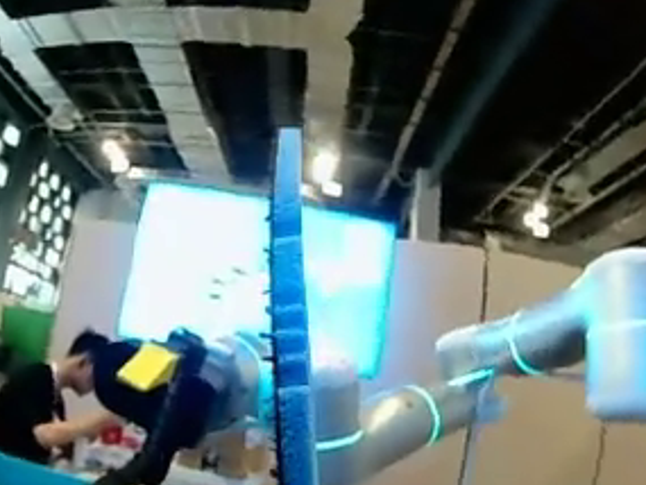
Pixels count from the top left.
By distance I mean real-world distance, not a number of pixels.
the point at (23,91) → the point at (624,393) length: 27.8 ft.
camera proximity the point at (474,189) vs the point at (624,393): The point at (624,393).
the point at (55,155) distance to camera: 25.6 ft.
